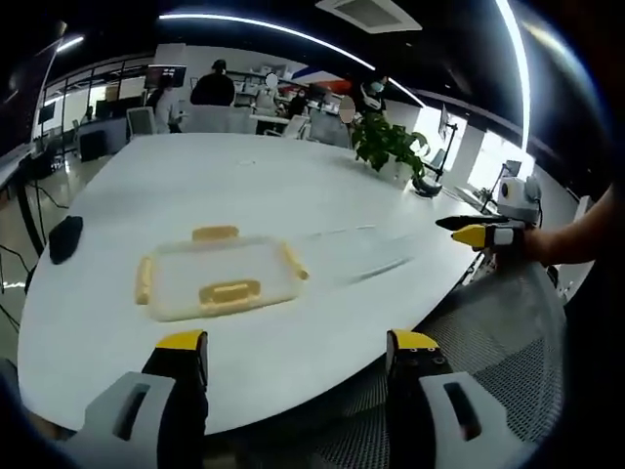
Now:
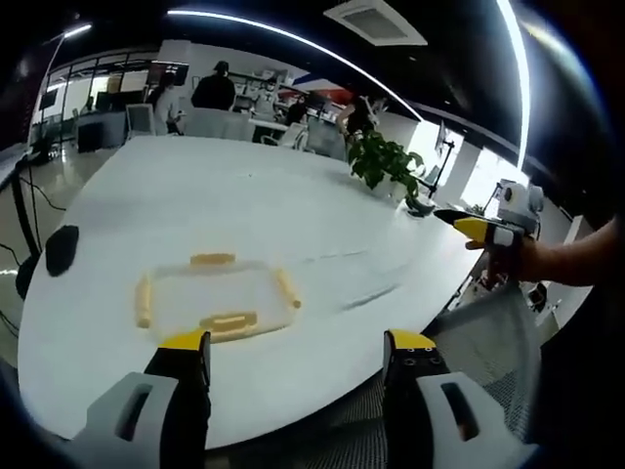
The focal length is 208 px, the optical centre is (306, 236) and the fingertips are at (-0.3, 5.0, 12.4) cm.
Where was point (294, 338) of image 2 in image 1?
[300, 312]
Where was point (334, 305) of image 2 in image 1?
[342, 277]
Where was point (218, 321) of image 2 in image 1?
[218, 290]
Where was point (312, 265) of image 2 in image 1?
[319, 239]
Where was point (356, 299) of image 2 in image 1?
[365, 272]
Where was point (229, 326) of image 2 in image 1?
[231, 296]
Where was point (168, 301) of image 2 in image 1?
[168, 276]
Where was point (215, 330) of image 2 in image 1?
[216, 302]
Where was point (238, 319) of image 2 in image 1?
[240, 286]
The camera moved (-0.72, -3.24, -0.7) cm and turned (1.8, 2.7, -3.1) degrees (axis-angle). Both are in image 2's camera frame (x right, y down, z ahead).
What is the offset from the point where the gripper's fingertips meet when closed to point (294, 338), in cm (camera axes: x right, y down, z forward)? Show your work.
Match in image 1: (300, 312)
Lens distortion: too large to triangulate
Depth by eye ≈ 22.2 cm
Right of the camera ≈ -1.4 cm
Down from the camera ≈ 11.9 cm
From the fingertips = (right, down, depth) - fingertips = (-1.4, 11.9, 22.2) - (-0.3, 5.0, 12.4) = (-1.1, 6.9, 9.8) cm
Between the fingers? no
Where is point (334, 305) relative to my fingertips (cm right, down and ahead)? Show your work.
Match in image 1: (342, 277)
Lens distortion: too large to triangulate
Depth by eye ≈ 28.8 cm
Right of the camera ≈ 4.1 cm
Down from the camera ≈ 10.0 cm
From the fingertips = (right, down, depth) - fingertips = (4.1, 10.0, 28.8) - (-0.3, 5.0, 12.4) = (4.4, 5.0, 16.4) cm
Between the fingers? no
